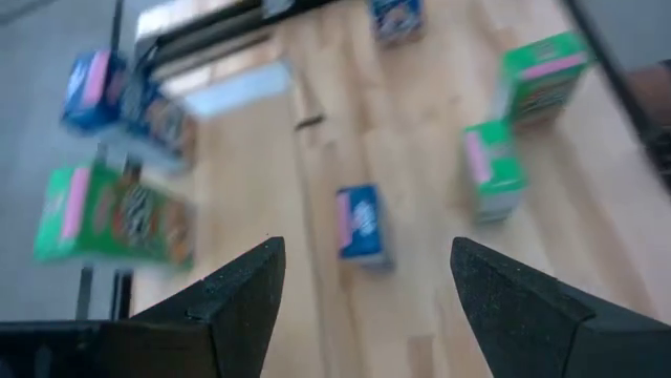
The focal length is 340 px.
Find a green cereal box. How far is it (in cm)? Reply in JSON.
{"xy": [110, 218], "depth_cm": 26.2}
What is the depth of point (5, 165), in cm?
207.3
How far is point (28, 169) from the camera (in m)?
2.005
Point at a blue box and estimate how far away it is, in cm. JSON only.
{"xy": [362, 248], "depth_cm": 32.0}
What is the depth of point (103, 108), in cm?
28.0
